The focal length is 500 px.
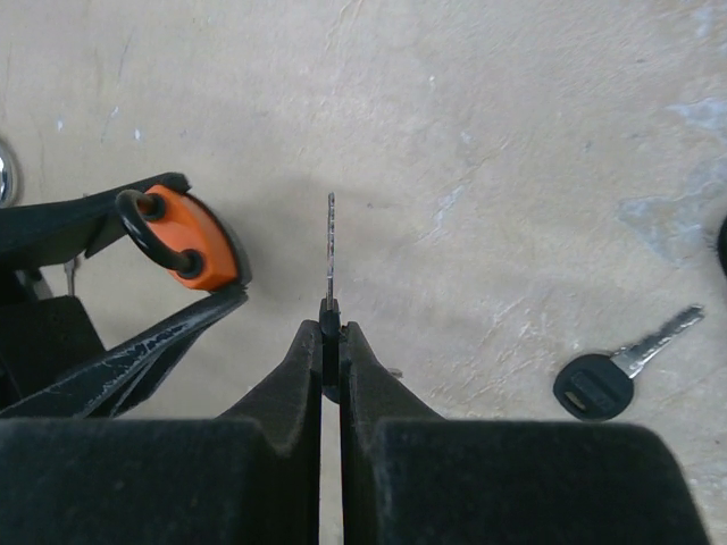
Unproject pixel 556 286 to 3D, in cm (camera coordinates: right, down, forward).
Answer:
(7.8, 0.6, 20.5)

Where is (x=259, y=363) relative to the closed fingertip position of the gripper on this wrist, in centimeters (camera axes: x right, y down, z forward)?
(-5.1, 3.6, 13.6)

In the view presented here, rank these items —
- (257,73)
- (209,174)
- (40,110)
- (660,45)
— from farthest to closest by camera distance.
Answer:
(40,110) > (209,174) > (257,73) > (660,45)

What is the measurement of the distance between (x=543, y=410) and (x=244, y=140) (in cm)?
19.3

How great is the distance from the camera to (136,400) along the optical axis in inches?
8.64

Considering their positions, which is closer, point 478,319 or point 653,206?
point 653,206

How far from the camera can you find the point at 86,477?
3.1cm

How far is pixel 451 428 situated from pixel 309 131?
0.217 meters

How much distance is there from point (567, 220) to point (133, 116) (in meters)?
0.239

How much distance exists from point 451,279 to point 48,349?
17.4 cm

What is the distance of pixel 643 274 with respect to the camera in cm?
19.1

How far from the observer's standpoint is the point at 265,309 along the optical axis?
273 mm

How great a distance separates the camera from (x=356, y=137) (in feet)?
0.741

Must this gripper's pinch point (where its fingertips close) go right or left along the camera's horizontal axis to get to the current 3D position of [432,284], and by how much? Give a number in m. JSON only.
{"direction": "right", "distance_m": 0.041}

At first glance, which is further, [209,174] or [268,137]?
[209,174]

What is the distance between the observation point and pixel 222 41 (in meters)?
0.243

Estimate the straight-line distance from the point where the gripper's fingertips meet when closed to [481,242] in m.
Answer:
0.093

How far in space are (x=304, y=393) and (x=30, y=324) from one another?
6.40 inches

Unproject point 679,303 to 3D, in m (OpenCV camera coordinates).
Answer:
(0.117, 0.012, 0.188)

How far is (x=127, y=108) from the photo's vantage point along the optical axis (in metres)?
0.280

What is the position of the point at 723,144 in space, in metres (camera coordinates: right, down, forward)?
(0.121, -0.043, 0.171)

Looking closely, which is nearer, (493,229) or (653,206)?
(653,206)

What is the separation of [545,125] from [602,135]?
2.0 centimetres

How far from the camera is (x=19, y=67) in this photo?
31.2 centimetres

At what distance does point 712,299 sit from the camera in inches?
7.22

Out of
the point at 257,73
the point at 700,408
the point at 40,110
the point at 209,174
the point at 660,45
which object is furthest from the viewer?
the point at 40,110

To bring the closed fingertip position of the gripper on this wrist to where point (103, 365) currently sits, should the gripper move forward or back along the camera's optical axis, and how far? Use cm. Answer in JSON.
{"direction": "forward", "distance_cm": 2.1}
